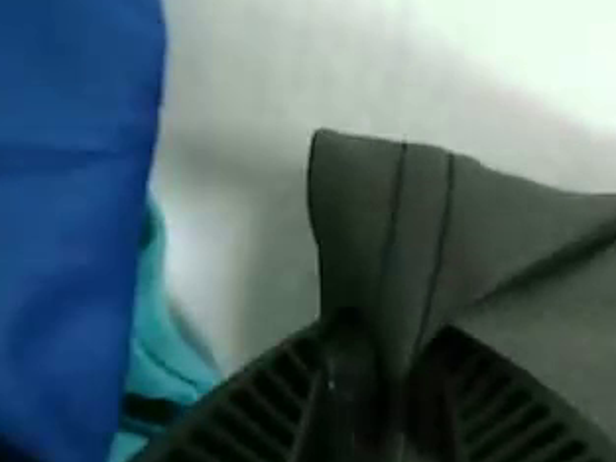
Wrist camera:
At what distance from the camera does the spot at 191,130 appear?

14.6 centimeters

Guess how far the spot at 266,242 is from the lens.

15.0 centimeters

Give the depth of the spot at 374,111 relative to the camera.

14.2 centimeters

Next, the distance between the spot at 597,284 and the spot at 607,407.

2.1 centimeters

I want to know how far the spot at 189,132 is from the camera.

14.6 centimeters

